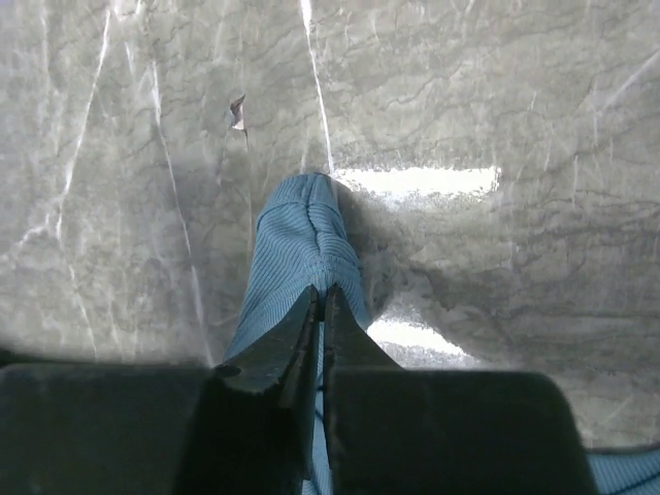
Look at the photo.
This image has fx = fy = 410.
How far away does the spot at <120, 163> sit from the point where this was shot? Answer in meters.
0.238 m
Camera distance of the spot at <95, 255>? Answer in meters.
0.268 m
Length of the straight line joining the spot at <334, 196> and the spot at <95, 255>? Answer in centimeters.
19.1 cm
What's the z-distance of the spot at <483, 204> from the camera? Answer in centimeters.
13.9 cm
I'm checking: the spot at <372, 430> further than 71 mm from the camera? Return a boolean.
False
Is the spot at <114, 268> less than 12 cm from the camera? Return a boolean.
False
